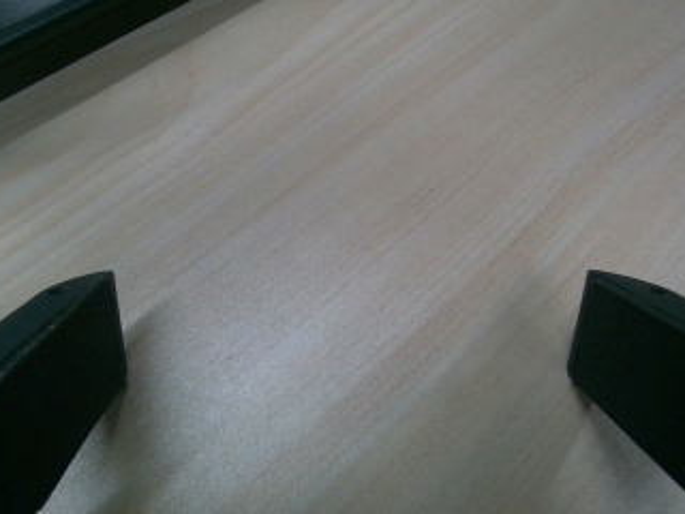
distance between the point at (433, 337) and the point at (208, 437) (cm): 5.4
the point at (424, 266) camera depth (cm): 11.7
sensor-to-point at (390, 159) distance (cm): 13.2
the point at (433, 337) camera range (cm): 10.9
